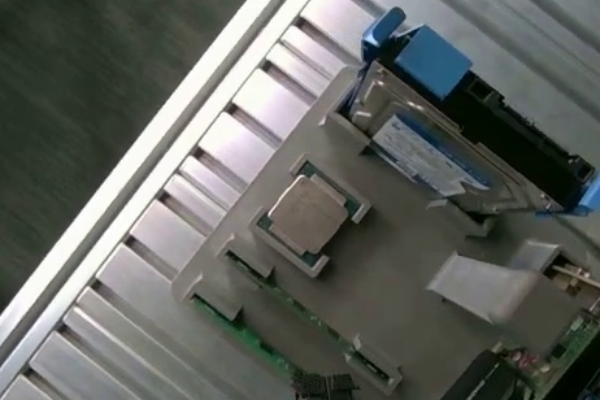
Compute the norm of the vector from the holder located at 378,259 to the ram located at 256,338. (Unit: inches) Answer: 3.9 in
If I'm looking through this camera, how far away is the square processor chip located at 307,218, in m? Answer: 0.344 m
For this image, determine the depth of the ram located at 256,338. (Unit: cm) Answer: 34.6 cm
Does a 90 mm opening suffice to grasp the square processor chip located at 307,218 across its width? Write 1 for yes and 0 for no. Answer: 1
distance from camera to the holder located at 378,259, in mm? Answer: 356 mm
